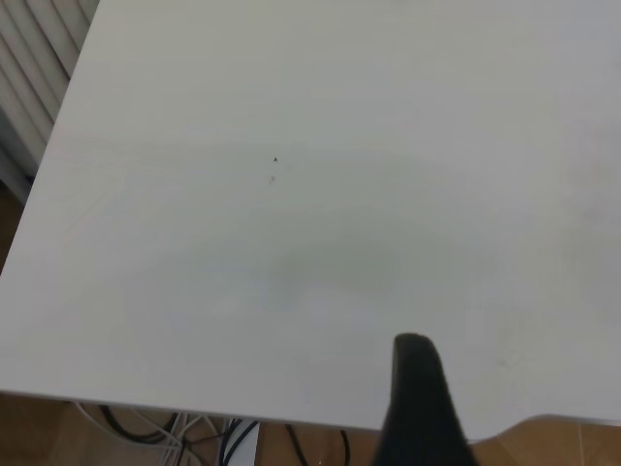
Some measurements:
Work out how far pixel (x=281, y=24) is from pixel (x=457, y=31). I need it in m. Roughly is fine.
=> 0.18 m.
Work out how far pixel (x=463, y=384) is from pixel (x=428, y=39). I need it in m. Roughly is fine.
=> 0.36 m.
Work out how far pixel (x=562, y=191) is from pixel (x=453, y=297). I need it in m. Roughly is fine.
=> 0.15 m.
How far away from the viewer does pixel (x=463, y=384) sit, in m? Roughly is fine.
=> 0.46 m.
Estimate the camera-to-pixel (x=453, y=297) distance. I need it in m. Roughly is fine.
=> 0.49 m.
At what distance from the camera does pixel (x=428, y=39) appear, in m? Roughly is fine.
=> 0.62 m.
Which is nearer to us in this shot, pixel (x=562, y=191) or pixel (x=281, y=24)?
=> Pixel (x=562, y=191).
